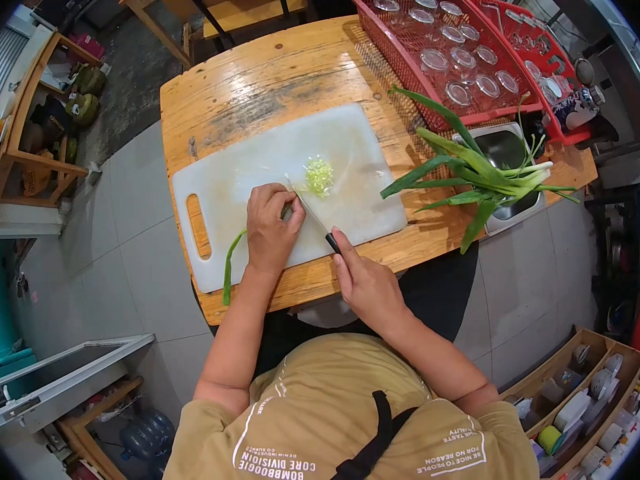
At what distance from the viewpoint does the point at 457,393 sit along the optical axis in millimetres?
287

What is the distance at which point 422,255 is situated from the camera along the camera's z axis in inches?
16.04

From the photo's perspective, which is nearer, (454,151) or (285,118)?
(454,151)

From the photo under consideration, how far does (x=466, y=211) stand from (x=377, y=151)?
202mm

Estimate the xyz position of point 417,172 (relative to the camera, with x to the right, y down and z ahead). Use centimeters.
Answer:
(13.3, -9.1, 30.8)

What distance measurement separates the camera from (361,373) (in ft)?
1.013

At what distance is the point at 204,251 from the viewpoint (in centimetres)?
42.5

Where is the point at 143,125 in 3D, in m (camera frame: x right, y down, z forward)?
(-1.093, -0.710, 1.105)

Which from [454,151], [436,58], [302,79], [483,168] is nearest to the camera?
[483,168]

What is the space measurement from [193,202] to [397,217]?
0.377m

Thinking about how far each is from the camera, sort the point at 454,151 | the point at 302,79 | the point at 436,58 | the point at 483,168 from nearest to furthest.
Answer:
1. the point at 483,168
2. the point at 454,151
3. the point at 436,58
4. the point at 302,79

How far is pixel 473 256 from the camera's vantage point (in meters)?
0.479

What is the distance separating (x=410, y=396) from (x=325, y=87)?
0.546m

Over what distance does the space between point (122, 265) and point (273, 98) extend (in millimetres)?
1298

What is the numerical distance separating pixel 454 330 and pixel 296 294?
14.14 inches

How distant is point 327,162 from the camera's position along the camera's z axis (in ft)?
1.320

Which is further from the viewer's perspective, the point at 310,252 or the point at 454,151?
the point at 310,252

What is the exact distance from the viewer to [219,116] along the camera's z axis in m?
0.429

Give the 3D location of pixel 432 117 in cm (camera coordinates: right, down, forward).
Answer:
(21.6, -23.5, 39.4)

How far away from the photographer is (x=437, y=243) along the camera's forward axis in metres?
0.406

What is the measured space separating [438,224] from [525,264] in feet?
3.547

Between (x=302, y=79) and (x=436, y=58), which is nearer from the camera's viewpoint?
(x=436, y=58)

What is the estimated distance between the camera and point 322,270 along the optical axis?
417 mm
